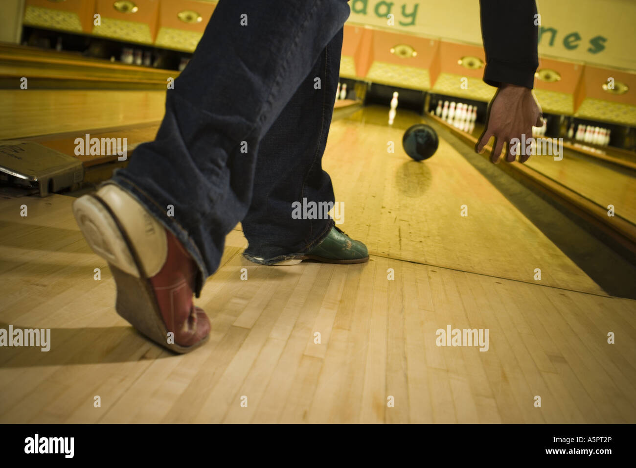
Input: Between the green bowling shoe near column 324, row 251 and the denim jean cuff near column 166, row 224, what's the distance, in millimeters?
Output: That's roughly 657 millimeters.
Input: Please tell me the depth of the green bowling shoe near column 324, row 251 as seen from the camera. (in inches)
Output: Roughly 66.7 inches.
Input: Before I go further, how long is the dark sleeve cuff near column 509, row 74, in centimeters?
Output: My estimate is 10.2 centimeters.
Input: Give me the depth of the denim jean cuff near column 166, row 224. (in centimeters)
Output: The camera is 109.2 centimeters from the denim jean cuff near column 166, row 224.
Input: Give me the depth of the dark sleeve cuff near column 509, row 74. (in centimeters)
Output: Depth: 140.6 centimeters.
